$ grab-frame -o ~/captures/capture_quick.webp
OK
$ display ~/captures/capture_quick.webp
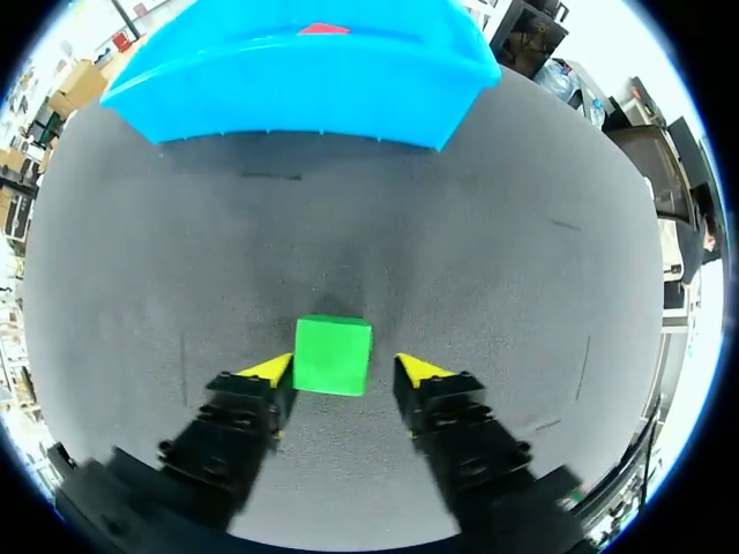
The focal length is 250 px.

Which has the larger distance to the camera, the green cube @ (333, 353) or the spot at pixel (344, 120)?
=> the spot at pixel (344, 120)
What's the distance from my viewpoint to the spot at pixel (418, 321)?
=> roughly 0.117 meters
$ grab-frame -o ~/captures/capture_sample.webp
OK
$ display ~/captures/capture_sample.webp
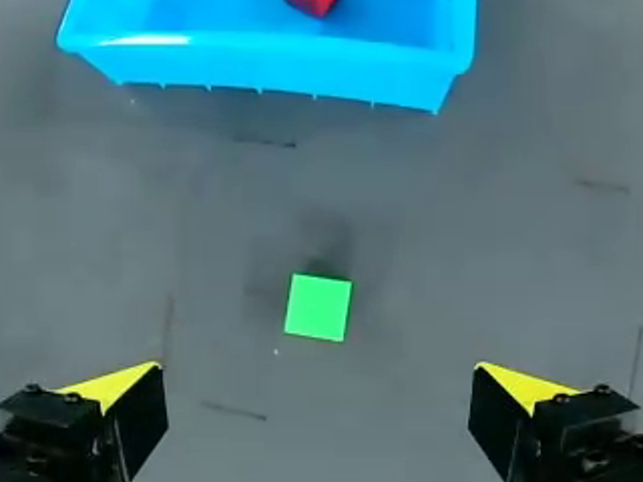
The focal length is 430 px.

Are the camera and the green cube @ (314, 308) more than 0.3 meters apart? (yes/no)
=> no
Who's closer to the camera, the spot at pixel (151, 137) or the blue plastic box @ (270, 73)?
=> the blue plastic box @ (270, 73)
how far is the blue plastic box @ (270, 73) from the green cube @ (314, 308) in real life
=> roughly 0.126 meters
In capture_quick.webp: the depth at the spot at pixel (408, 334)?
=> roughly 0.116 meters
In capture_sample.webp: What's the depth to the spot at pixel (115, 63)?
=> roughly 0.217 meters
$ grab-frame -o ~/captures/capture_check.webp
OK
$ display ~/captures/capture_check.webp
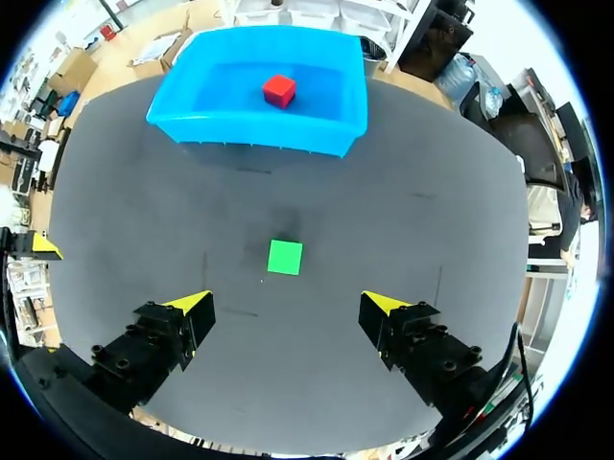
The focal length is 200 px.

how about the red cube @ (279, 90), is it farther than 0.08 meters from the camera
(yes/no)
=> yes
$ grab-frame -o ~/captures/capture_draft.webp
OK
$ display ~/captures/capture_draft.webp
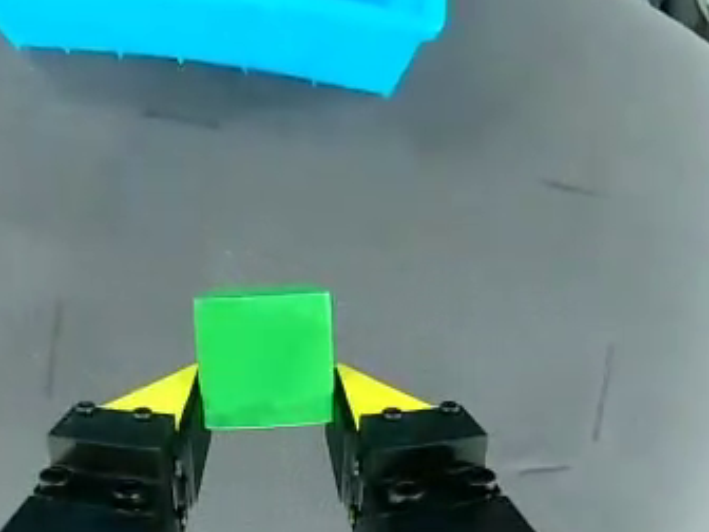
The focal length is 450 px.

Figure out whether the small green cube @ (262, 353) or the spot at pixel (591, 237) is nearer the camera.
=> the small green cube @ (262, 353)
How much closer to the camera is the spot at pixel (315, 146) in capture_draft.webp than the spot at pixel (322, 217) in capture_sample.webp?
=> 0.033 meters
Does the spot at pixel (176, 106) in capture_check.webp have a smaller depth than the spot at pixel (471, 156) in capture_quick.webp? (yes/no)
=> no
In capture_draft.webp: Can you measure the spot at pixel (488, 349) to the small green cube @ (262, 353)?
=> roughly 0.141 meters
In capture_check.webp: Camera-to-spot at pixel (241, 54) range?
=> roughly 0.212 meters
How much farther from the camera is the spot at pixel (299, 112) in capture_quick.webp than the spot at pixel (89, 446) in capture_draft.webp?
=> 0.044 meters
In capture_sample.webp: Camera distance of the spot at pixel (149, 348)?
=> roughly 0.239 meters
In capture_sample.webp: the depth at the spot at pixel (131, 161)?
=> roughly 0.250 meters
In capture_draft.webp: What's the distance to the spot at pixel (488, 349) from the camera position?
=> roughly 0.212 meters
